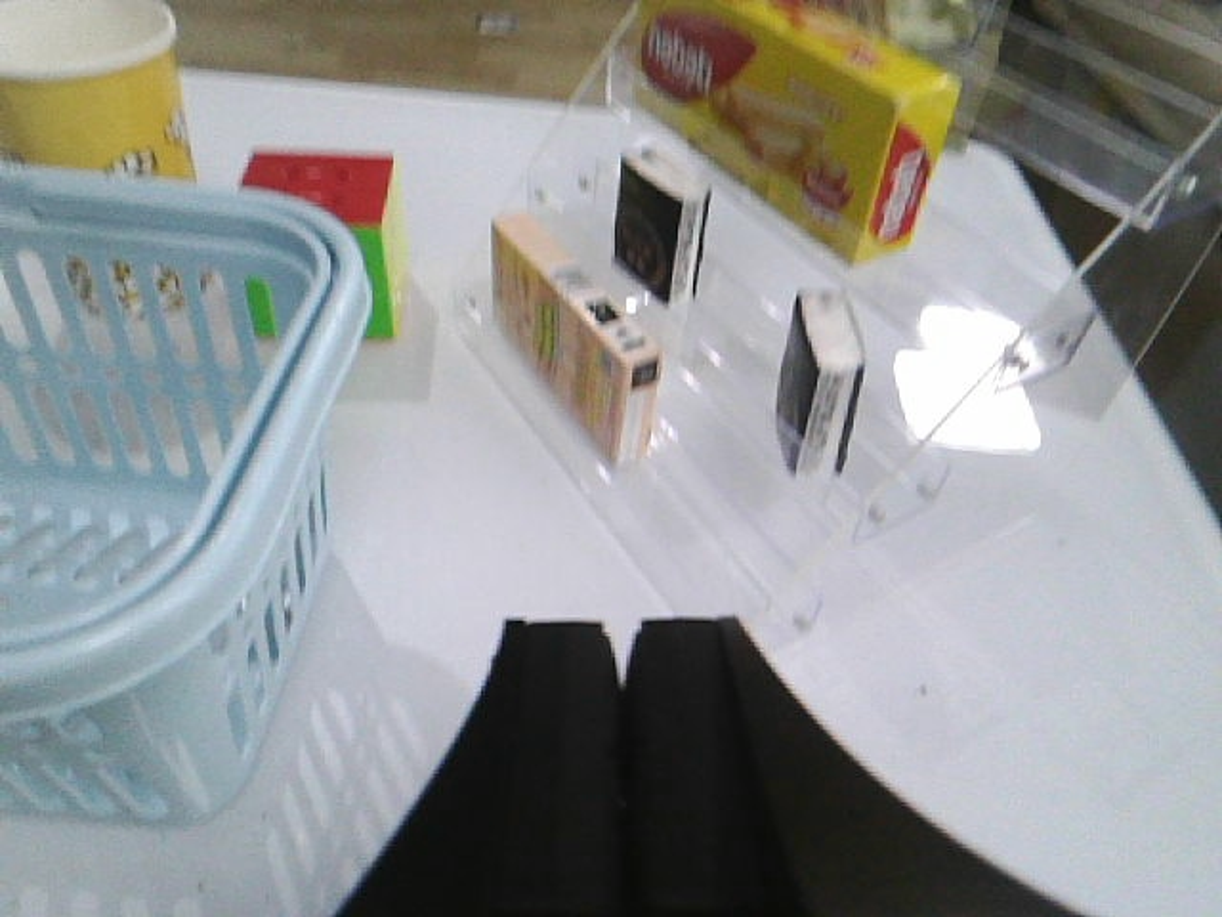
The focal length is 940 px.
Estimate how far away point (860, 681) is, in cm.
46.1
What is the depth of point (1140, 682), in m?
0.47
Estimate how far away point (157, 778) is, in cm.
33.4
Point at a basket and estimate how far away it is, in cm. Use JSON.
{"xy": [163, 482], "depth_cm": 48.0}
